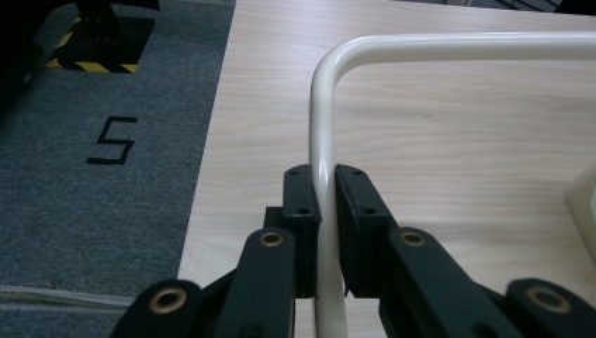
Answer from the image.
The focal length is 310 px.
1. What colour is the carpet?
The carpet is dark grey.
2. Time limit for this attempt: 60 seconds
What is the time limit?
60 seconds
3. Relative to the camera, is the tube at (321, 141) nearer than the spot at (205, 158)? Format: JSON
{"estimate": true}
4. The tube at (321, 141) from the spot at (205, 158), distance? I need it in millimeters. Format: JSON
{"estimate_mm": 166}
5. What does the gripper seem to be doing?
It seems to be gripping a bent tube above the table.
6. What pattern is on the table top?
A light wood grain
